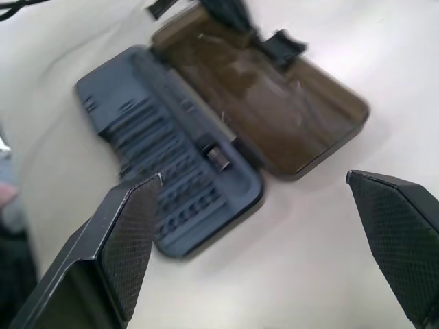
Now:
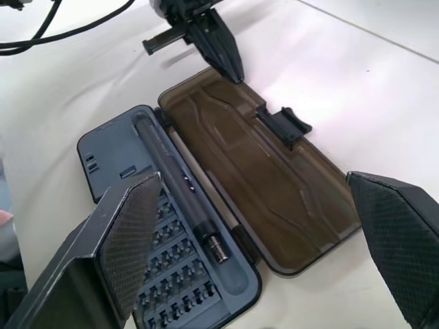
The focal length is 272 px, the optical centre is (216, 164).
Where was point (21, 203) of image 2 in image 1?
[27, 148]
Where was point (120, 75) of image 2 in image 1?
[111, 23]
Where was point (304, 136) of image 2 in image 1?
[300, 54]
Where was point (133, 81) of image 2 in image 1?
[125, 27]
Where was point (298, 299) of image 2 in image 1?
[299, 198]
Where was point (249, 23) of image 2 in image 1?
out of view
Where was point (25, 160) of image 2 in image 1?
[26, 110]
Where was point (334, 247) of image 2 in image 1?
[332, 149]
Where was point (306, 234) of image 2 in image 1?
[304, 141]
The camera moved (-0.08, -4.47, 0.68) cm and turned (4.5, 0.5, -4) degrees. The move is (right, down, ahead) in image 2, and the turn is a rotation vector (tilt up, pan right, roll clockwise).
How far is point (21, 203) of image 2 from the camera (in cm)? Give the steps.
In image 1: (27, 148)
Lens distortion: small
Without the rotation = (27, 148) rotated by (-4.5, -0.5, 4) degrees = (25, 156)
Parallax in y = 156 - 203 = -47 px
Pixels from centre = 156 - 164 = -8 px
Depth = (focal length · move down - pixels from centre · move ahead) / parallax = (272 · (-4.47) - (-8) · 0.68) / (-47) = (-1215.84 - (-5.44)) / (-47) = -1210.4 / (-47) = 25.8 cm
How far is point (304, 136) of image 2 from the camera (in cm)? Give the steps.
In image 1: (300, 54)
Lens distortion: small
Without the rotation = (300, 54) rotated by (-4.5, -0.5, 4) degrees = (302, 84)
Parallax in y = 84 - 136 = -52 px
Pixels from centre = 84 - 164 = -80 px
Depth = (focal length · move down - pixels from centre · move ahead) / parallax = (272 · (-4.47) - (-80) · 0.68) / (-52) = (-1215.84 - (-54.4)) / (-52) = -1161.44 / (-52) = 22.3 cm
